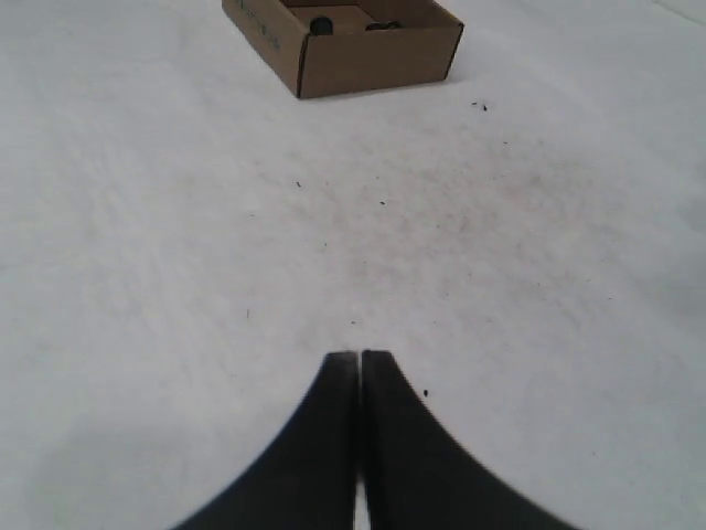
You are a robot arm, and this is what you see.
Query: Work out how far the box at x=370, y=61 is from the camera's viewpoint. (in cm)
Result: 43.0
Query: how far is it the spot at pixel x=119, y=213 to the box at x=370, y=61
(in cm)
Result: 23.3
Query: Calculate the distance from the spot at pixel x=524, y=24 to the spot at pixel x=201, y=383. (in cm)
Result: 56.6
Query: Hey, which is nearer the camera, the spot at pixel x=201, y=383 or the spot at pixel x=607, y=292?
Result: spot at pixel x=201, y=383
Query: Tell me the distance from the viewpoint to the spot at pixel x=313, y=483. (in cm)
Result: 7.0
Query: What's the depth to the spot at pixel x=119, y=213 in cm?
Result: 30.0
Query: Estimate the camera's range to the spot at pixel x=416, y=336. (in cm)
Result: 28.2
